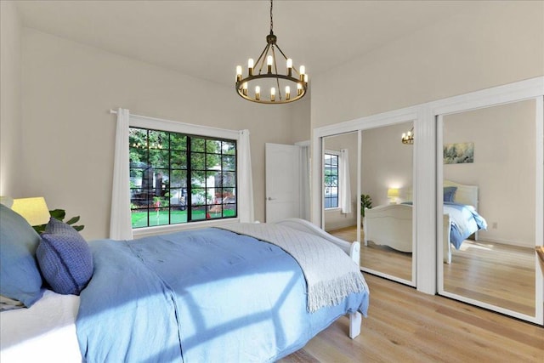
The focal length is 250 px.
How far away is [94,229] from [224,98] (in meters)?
2.80

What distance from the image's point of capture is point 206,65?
3678 millimetres

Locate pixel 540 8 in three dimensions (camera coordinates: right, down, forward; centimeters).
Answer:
(228, -147, 213)

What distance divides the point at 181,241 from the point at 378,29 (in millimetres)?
3057

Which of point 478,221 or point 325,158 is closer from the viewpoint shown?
point 478,221

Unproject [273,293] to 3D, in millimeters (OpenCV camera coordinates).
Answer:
(8, 661, 1478)

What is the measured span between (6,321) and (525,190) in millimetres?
3485

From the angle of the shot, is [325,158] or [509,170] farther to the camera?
[325,158]

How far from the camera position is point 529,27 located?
7.13 ft

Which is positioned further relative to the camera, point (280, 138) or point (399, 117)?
point (280, 138)

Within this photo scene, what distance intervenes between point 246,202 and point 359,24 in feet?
9.99

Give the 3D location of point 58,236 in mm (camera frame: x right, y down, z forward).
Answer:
(-1026, 265, 1203)

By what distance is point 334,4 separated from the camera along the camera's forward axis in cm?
245

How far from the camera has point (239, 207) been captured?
448cm

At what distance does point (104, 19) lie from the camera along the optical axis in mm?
2695

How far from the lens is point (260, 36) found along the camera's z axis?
298 centimetres

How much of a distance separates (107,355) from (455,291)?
3036 mm

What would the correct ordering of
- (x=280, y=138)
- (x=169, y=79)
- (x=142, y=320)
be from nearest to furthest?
1. (x=142, y=320)
2. (x=169, y=79)
3. (x=280, y=138)

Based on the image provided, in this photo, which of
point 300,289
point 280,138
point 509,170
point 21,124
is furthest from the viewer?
point 280,138

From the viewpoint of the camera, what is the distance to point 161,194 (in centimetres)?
377

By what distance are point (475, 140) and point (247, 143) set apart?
3.21 meters

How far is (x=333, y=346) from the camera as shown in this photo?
73.2 inches

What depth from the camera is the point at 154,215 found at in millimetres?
3729
